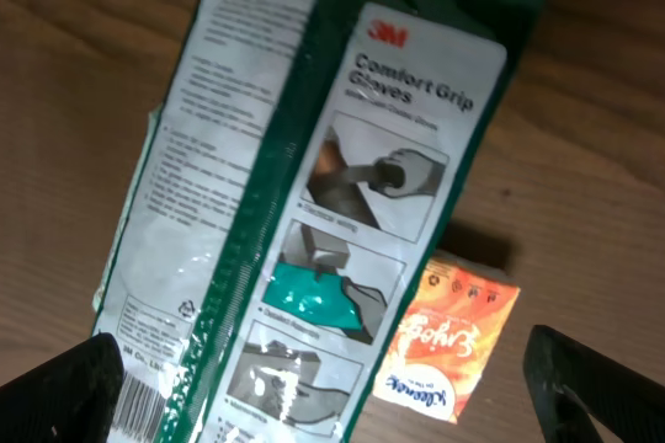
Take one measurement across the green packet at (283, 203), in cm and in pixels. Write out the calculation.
Real size ≈ 13.8 cm
Edge pixels: (144, 145), (425, 263)
Size in pixels = sqrt((425 - 144)^2 + (263 - 145)^2) = 305 px
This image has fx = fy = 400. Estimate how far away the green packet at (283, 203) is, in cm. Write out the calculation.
Depth = focal length * real size / size in pixels = 400 * 13.8 / 305 = 18.1 cm
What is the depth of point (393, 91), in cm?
16.0
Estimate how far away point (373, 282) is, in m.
0.17
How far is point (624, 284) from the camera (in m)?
0.19
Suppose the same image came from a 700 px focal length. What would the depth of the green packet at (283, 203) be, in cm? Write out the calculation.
Depth = focal length * real size / size in pixels = 700 * 13.8 / 305 = 31.7 cm
